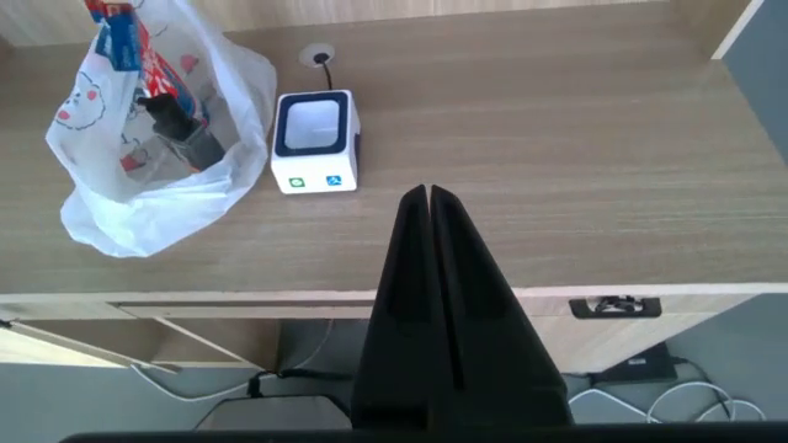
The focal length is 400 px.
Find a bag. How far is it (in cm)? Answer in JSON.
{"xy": [143, 202], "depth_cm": 41.3}
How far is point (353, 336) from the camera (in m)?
1.081
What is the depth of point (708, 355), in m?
1.006
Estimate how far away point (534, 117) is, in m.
0.529
